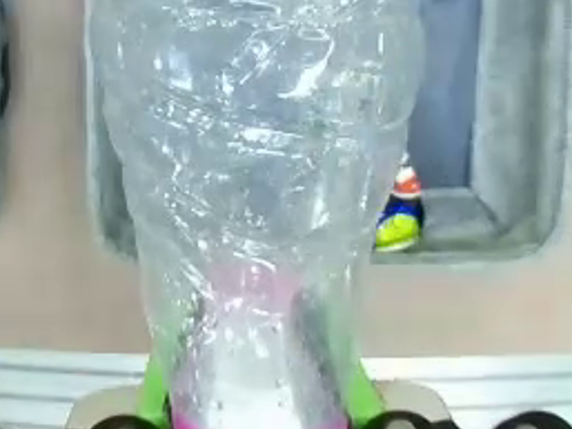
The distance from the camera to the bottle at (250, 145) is 11 cm.
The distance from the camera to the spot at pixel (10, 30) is 50 cm.
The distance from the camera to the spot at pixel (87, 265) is 54 cm.
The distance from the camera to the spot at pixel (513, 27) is 51 cm.
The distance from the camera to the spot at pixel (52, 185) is 53 cm.
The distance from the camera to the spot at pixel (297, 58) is 10 cm.
